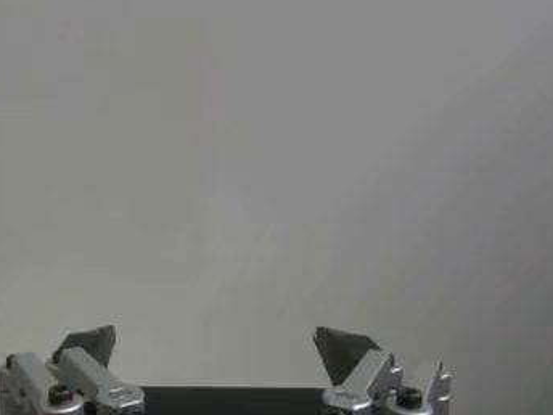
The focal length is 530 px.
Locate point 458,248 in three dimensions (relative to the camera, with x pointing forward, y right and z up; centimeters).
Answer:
(62.4, 19.7, -4.6)

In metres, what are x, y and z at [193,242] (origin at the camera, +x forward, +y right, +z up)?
(0.616, -0.098, -0.040)

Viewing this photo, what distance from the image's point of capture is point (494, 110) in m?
0.608

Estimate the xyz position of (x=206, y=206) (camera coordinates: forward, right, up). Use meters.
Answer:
(0.612, -0.082, 0.001)

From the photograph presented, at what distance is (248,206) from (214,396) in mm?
454

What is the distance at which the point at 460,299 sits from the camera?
63.0cm

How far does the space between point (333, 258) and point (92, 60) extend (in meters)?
0.361

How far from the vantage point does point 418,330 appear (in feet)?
2.076

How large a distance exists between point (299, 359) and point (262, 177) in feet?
0.711

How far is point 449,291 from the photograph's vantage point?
2.064 feet

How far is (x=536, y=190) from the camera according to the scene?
2.032 feet

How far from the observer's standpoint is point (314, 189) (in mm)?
613

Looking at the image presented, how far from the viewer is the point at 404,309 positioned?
63.0cm

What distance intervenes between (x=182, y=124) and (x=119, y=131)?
0.076 meters

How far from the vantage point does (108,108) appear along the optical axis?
0.605 metres

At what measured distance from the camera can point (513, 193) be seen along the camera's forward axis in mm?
619

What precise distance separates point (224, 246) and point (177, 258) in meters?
0.057

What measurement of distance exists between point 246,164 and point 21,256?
29.7 centimetres
